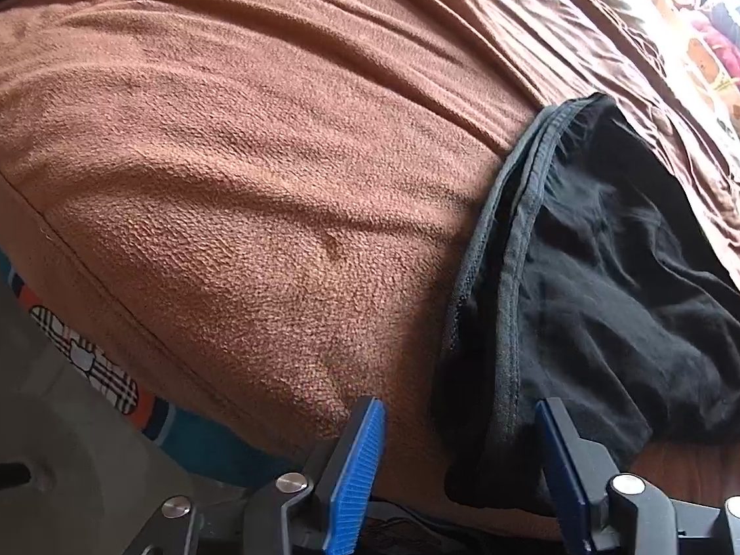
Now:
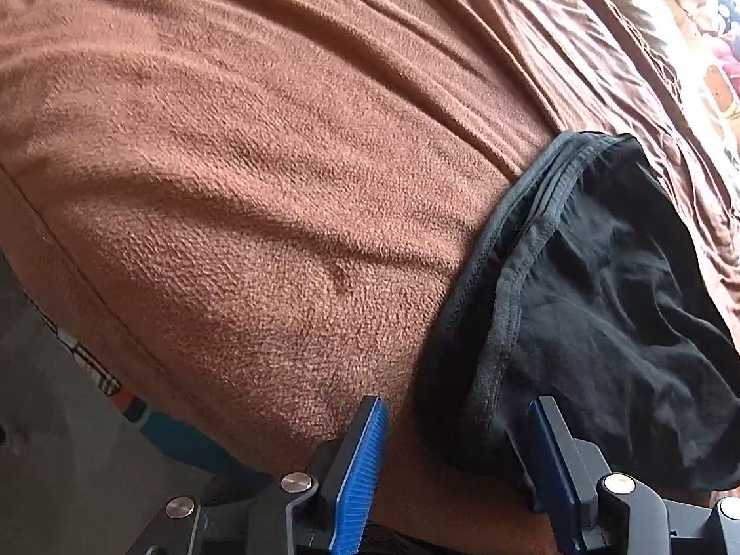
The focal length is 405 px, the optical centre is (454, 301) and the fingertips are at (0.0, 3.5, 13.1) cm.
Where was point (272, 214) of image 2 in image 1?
[261, 191]
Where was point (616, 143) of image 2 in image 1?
[589, 103]
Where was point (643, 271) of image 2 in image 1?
[641, 229]
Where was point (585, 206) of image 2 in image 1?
[570, 173]
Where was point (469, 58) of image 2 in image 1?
[444, 46]
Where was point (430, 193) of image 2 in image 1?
[417, 166]
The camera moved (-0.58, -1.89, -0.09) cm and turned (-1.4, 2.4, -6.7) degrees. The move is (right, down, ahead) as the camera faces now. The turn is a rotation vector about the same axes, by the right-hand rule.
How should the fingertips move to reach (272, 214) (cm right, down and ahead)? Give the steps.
Match in image 1: (261, 191)
Lens distortion: too large to triangulate
Depth ≈ 11.5 cm
Right of the camera ≈ -5.7 cm
Down from the camera ≈ -2.7 cm
From the fingertips = (right, down, depth) - fingertips = (-5.7, -2.7, 11.5) - (0.0, 3.5, 13.1) = (-5.7, -6.2, -1.6) cm
Between the fingers? no
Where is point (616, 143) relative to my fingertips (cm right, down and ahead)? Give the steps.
Match in image 1: (589, 103)
Lens distortion: too large to triangulate
Depth ≈ 26.9 cm
Right of the camera ≈ 12.1 cm
Down from the camera ≈ -11.9 cm
From the fingertips = (right, down, depth) - fingertips = (12.1, -11.9, 26.9) - (0.0, 3.5, 13.1) = (12.1, -15.4, 13.8) cm
Between the fingers? no
